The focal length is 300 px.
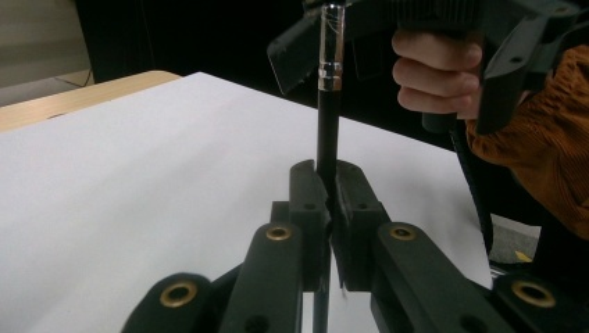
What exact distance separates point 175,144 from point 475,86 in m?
0.303

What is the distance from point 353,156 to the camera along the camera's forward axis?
16.08 inches

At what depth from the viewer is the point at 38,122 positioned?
0.374 metres

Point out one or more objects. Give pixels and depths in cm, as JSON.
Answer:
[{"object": "silver ferrule", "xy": [332, 42], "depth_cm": 8.2}]

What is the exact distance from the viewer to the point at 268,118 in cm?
45.8

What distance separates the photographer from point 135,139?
0.348 metres

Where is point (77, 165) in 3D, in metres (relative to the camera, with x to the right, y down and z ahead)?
(-0.211, -0.001, 0.289)

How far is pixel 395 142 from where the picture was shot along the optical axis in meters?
0.468

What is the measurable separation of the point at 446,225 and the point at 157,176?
303 mm

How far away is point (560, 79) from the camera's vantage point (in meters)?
0.219

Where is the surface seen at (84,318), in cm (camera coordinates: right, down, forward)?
(-12.6, 9.0, 17.8)

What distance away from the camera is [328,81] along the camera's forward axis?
3.35 inches

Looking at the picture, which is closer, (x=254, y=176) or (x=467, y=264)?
(x=467, y=264)

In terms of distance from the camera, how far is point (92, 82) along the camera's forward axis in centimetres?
167.7

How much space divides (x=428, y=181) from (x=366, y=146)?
0.098 metres

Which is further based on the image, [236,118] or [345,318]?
[236,118]

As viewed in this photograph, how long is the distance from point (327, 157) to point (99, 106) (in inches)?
16.21

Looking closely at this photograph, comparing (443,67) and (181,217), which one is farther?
(181,217)
